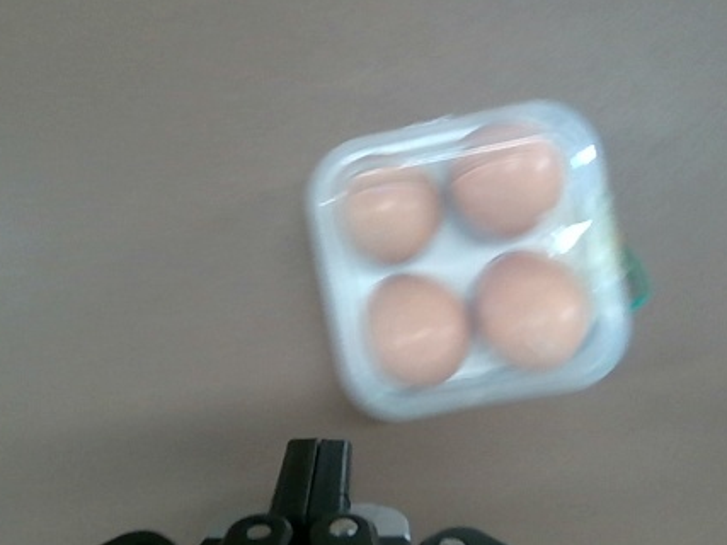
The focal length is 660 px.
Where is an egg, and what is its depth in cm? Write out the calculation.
Position in the image: (532, 302)
Edge pixels: (477, 287), (585, 333)
Span in the image = √((585 − 477)² + (333 − 287)²) = 117 px
Physical span ≈ 4.0 cm
Depth = focal length × physical span / span in the image = 660 × 4.0 / 117 = 22.6 cm
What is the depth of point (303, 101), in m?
0.287
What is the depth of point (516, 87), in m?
0.278
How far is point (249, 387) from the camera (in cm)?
28.3
